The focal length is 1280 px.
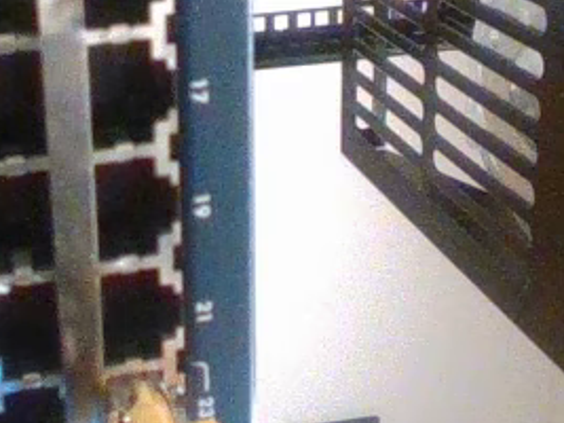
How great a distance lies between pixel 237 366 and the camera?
0.538 ft

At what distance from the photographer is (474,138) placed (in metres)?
0.461

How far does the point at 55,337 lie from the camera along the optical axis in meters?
0.155

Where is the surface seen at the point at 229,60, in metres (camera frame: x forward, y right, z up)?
(0.149, -0.006, 0.018)

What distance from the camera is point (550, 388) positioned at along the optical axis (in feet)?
9.645

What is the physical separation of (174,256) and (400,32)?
15.01 inches

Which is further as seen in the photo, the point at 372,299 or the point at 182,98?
the point at 372,299

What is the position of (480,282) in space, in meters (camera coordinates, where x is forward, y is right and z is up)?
(0.468, 0.071, -0.025)

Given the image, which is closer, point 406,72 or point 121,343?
point 121,343

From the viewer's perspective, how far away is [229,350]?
0.163 metres

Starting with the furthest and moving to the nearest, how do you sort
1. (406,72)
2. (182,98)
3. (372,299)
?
(372,299) → (406,72) → (182,98)

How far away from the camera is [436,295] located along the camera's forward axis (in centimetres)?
278.3

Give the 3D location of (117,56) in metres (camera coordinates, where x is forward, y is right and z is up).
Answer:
(0.145, -0.019, 0.018)

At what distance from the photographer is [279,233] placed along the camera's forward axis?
2622 millimetres

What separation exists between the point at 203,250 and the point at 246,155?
1.3cm

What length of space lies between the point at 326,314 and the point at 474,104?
227.0 centimetres

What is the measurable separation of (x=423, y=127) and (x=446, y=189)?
30mm

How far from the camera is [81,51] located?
143 millimetres

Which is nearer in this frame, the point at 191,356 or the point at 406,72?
the point at 191,356

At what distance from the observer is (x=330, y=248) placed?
266.9cm

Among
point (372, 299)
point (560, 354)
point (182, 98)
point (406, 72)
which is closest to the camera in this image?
point (182, 98)

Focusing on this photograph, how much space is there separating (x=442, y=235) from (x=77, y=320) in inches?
13.95

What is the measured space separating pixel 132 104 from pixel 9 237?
0.021 meters
